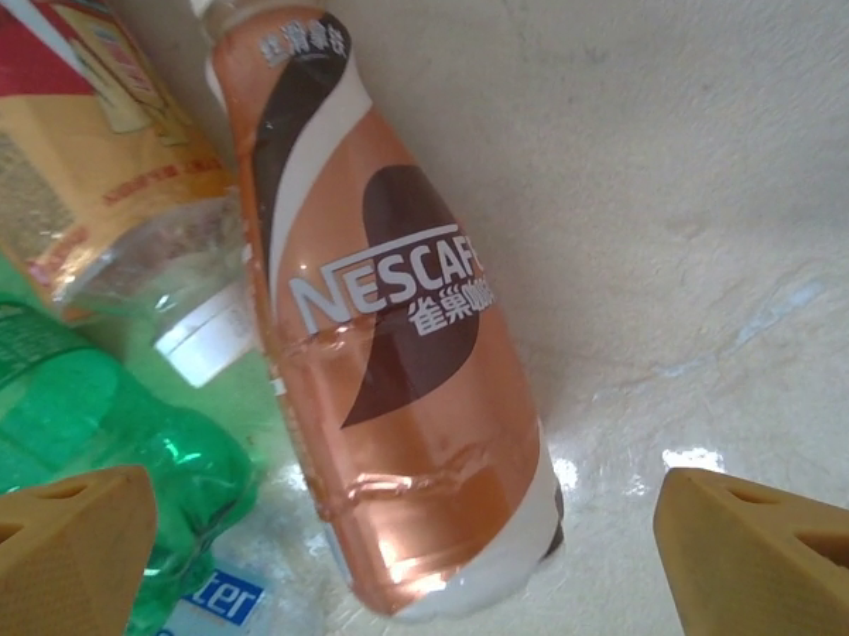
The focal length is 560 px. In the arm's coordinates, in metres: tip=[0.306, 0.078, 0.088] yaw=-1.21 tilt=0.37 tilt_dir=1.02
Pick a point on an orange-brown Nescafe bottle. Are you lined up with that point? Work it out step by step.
Orange-brown Nescafe bottle: at (390, 382)
Spot straight below the gripper: (427, 445)
Gap right in the picture: about -0.008 m
Gap up in the picture: about 0.014 m
Picture right, in the arm's axes = (cos(yaw), sin(yaw)) = (cos(-1.21), sin(-1.21)) = (0.353, -0.936)
Picture up, in the arm's axes = (-sin(yaw), cos(yaw)) = (0.936, 0.353)
Move = gap right * picture right + gap up * picture up = -0.008 * (0.353, -0.936) + 0.014 * (0.936, 0.353) = (0.010, 0.012) m
New position = tip + move = (0.306, 0.078) + (0.010, 0.012) = (0.316, 0.090) m
Distance to move = sqrt(0.010^2 + 0.012^2) = 0.016 m
Lined up (within 0.02 m)? 0.016 < 0.02, so yes
